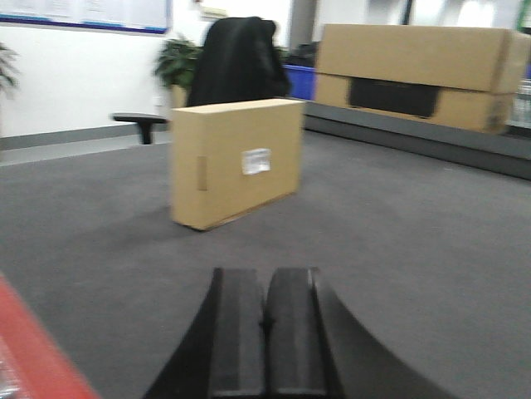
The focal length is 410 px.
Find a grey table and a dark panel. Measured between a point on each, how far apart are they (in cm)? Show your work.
Grey table: at (398, 225), depth ~ 60.0 cm
Dark panel: at (394, 95), depth ~ 107.9 cm
Gap in the image plane ~ 32.4 cm
Depth gap = 107.9 - 60.0 = 47.9 cm
Total distance = sqrt(gap in the image plane**2 + depth gap**2) = sqrt(32.4**2 + 47.9**2) = 57.8 cm
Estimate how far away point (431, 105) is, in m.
1.019
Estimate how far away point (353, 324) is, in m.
0.092
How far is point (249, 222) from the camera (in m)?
0.578
